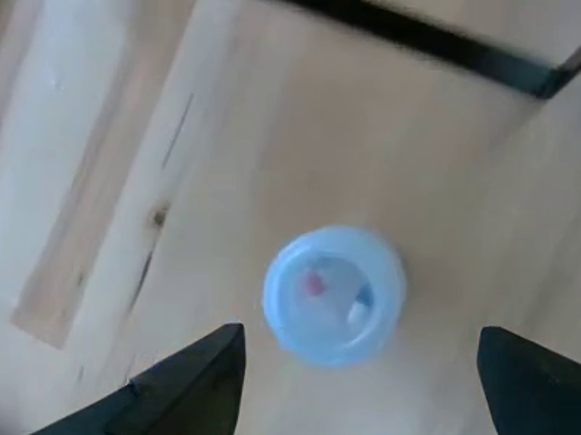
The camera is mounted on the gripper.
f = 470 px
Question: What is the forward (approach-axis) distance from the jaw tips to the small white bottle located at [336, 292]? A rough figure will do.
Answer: The small white bottle located at [336, 292] lies ahead of the gripper tips, along the gripper axis, by 5 cm.

